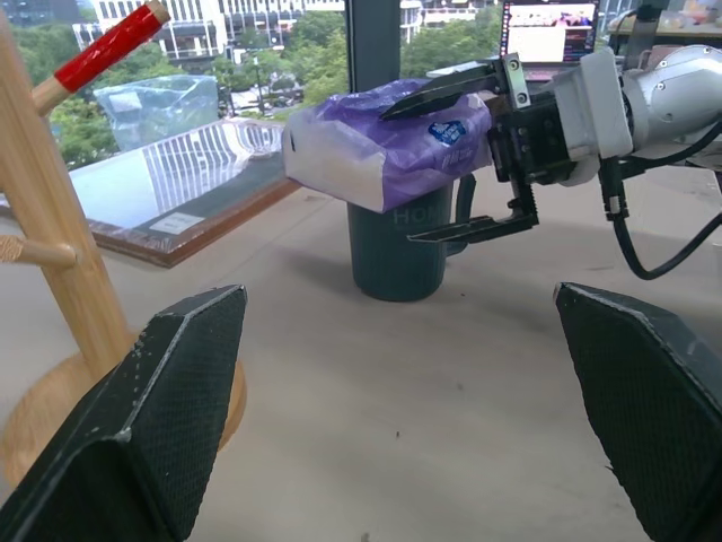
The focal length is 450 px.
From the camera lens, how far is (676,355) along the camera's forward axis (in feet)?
0.214

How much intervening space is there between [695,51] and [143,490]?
1.037 feet

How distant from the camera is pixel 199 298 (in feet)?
0.277

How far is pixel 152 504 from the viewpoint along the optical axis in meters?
0.062

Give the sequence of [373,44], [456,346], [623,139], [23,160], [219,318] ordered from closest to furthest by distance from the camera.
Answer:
[219,318]
[23,160]
[623,139]
[456,346]
[373,44]

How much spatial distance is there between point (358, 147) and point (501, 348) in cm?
15.0

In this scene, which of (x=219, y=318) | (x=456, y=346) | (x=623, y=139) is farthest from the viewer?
(x=456, y=346)

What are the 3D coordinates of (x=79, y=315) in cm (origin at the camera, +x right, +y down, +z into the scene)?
(-13.0, 2.0, 20.3)

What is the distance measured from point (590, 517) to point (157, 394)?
7.60 inches

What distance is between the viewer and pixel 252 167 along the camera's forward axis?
1.839ft

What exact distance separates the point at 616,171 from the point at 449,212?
114 mm

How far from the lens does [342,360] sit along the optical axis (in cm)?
27.7

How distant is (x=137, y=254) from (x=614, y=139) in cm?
37.9

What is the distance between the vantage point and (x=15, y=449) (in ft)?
0.716

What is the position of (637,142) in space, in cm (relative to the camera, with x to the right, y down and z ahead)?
(15.1, -7.1, 24.4)

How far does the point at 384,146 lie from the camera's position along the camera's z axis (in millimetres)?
247

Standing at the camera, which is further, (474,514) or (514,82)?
(514,82)

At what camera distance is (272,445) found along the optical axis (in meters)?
0.224

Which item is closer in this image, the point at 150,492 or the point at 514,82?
the point at 150,492

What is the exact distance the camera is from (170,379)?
0.217ft

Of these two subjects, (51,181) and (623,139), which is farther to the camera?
(623,139)

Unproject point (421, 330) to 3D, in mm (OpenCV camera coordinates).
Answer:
(39, 39, 299)

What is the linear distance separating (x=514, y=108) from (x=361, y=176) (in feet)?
0.312
